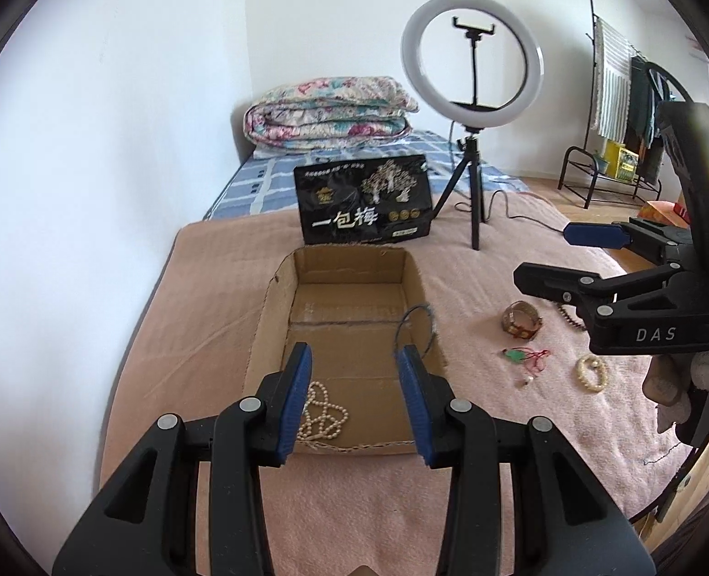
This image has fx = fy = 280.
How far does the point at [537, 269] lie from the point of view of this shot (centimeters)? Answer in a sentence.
Seen from the camera, the point at [537, 269] lies at a depth of 12.8 centimeters.
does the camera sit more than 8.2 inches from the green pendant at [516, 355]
yep
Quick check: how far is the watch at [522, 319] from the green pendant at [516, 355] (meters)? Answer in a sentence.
The vector from the watch at [522, 319] to the green pendant at [516, 355] has a length of 0.066 meters.
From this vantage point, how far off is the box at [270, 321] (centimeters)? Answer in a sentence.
Looking through the camera, the box at [270, 321] is about 30.3 centimeters away.
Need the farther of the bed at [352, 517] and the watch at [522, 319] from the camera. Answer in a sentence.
Checking the bed at [352, 517] against the watch at [522, 319], the farther from the camera turns out to be the watch.
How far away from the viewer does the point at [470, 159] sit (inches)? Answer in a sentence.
From the lens, the point at [470, 159] is about 17.4 inches away.
